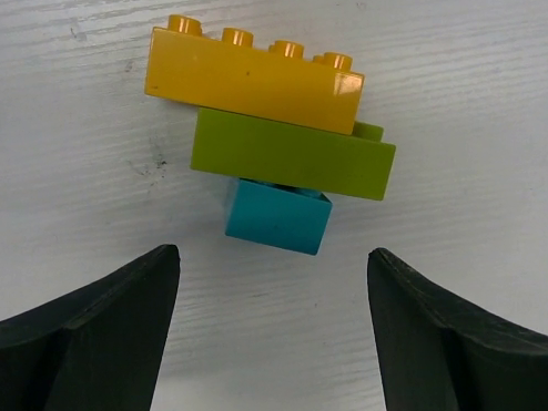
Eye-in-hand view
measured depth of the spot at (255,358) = 7in
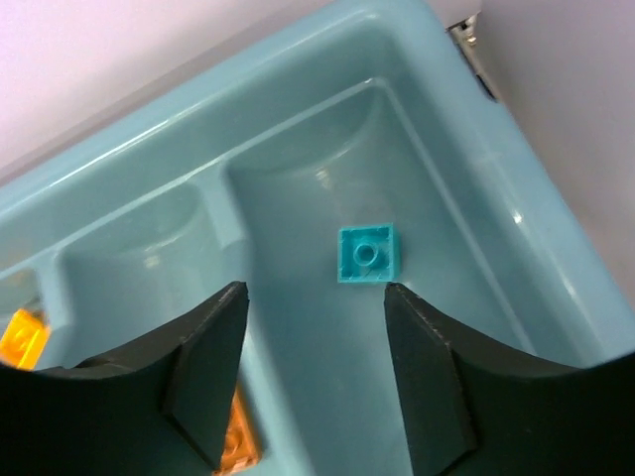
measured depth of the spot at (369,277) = 9in
